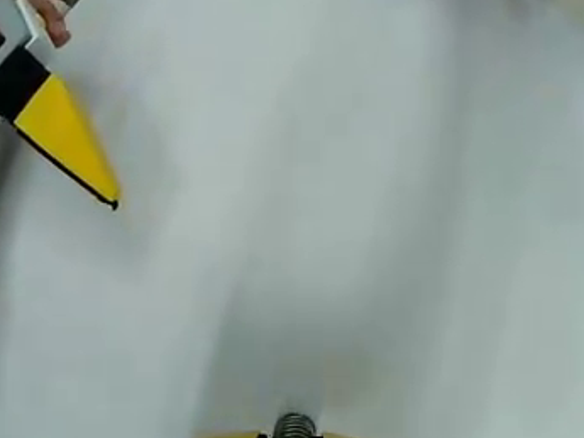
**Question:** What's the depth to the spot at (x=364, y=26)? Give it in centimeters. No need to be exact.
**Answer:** 19 centimeters

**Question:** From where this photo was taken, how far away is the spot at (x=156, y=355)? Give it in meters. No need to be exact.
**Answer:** 0.14 meters

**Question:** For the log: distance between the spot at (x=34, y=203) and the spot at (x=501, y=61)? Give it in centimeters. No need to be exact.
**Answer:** 29 centimeters

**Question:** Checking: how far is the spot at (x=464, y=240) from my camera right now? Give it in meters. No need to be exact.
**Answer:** 0.15 meters

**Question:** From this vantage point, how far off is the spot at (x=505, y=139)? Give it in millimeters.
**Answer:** 169 millimeters

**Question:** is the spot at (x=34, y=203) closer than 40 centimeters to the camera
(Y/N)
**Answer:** Y

